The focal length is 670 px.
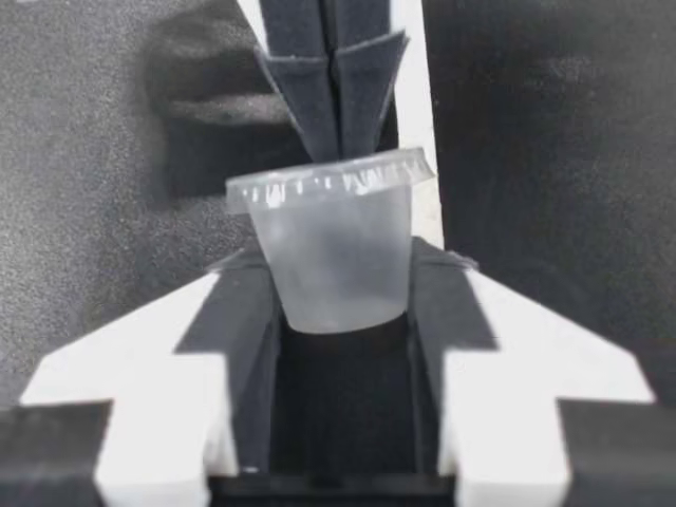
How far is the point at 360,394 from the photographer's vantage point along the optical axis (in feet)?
0.517

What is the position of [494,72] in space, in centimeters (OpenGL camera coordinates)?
(4.2, 5.1, -17.8)

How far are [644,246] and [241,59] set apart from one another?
0.115 meters

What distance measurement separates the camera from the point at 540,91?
176 millimetres

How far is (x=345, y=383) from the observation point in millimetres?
158

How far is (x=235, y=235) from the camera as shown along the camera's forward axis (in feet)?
0.553

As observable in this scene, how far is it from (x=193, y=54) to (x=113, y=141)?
0.107 ft

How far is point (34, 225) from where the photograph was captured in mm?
177

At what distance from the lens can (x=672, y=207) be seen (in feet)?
0.541

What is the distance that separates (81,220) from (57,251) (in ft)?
0.033

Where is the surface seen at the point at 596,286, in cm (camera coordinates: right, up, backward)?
(6.3, -0.6, -16.1)

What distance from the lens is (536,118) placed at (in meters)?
0.175

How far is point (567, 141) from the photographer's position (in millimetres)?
173

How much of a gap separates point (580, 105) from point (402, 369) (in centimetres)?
8.3
